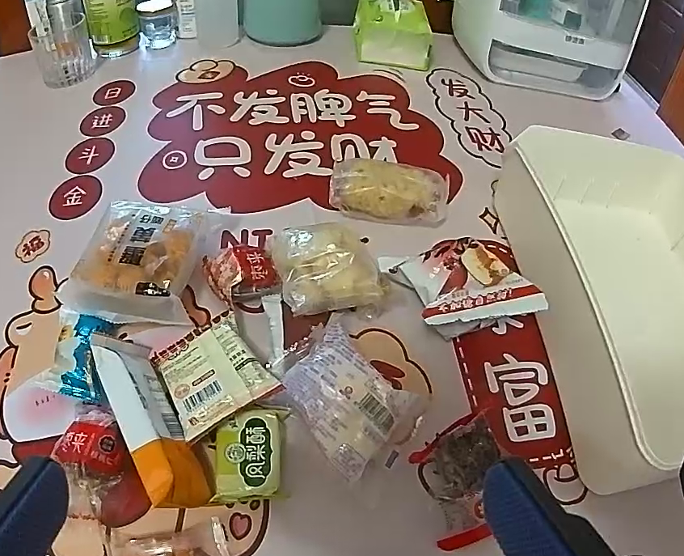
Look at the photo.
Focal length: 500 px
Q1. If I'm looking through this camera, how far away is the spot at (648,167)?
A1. 18.0 inches

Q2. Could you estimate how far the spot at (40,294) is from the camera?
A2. 13.9 inches

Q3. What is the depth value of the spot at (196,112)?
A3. 20.7 inches

